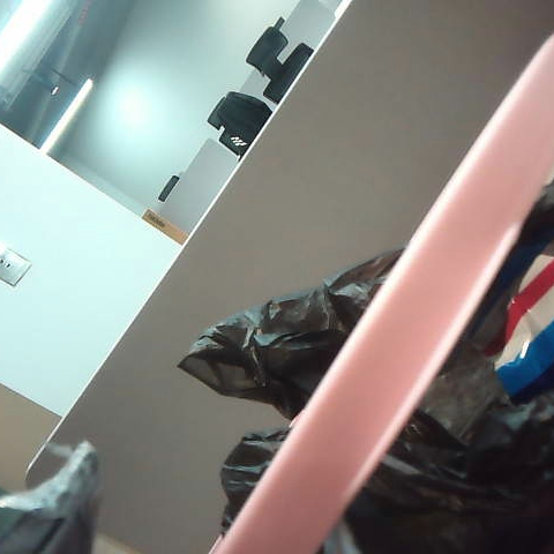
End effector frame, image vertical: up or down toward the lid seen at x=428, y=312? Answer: It has to go up to point at the lid seen at x=428, y=312.
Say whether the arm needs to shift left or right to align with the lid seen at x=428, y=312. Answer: Right.
